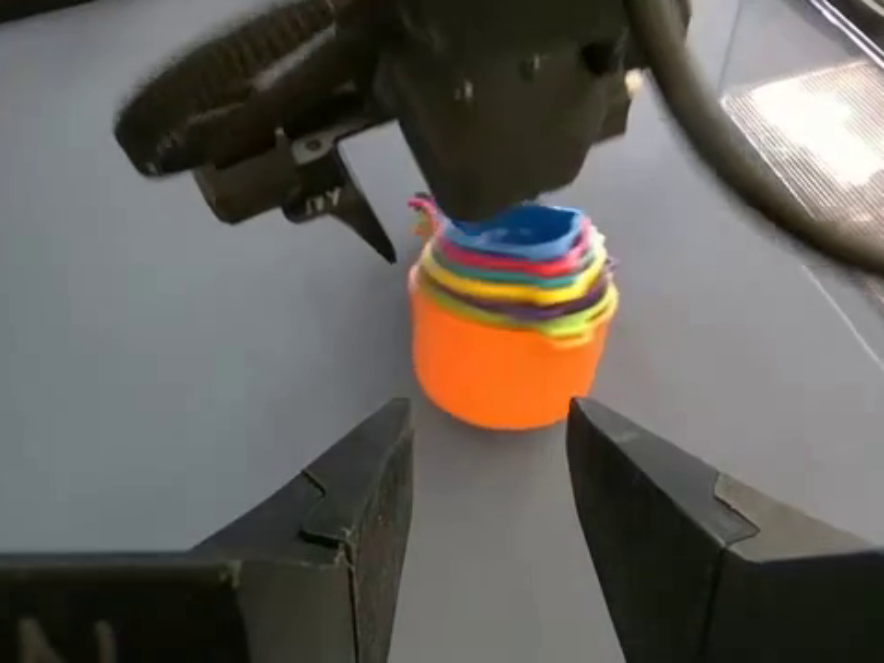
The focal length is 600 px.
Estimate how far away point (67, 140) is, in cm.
39.0
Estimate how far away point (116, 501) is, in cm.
25.4
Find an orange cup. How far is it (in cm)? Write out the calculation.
Position in the image: (501, 376)
Endpoints: (412, 336), (589, 387)
Size in the image = √((589 - 412)² + (387 - 336)²) = 184 px
Physical size ≈ 7.4 cm
Depth = focal length · physical size / size in the image = 600 · 7.4 / 184 = 24.1 cm
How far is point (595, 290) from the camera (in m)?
0.213
